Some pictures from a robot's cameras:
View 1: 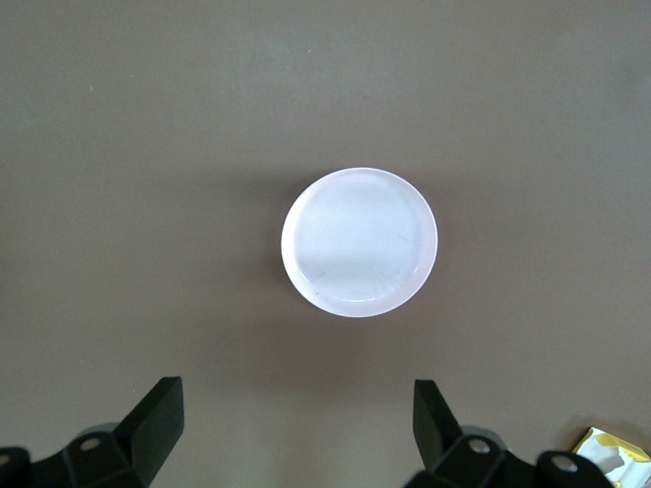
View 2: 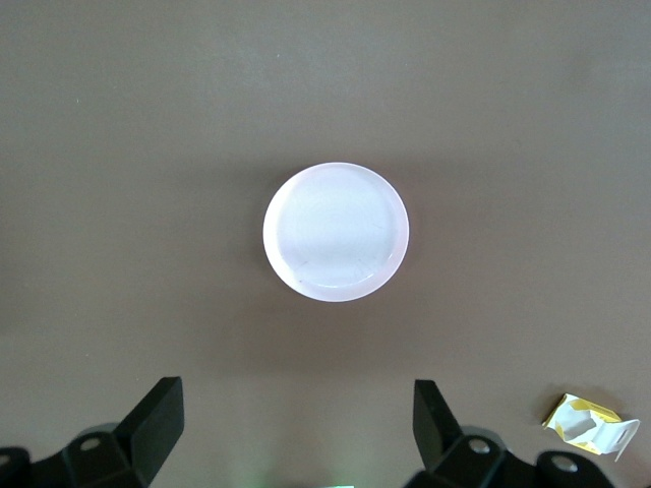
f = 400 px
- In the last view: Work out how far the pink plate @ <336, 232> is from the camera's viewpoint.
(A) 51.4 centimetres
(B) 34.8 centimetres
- A
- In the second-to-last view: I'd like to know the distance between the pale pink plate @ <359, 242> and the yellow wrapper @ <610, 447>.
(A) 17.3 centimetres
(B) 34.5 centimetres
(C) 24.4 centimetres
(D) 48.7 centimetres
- D
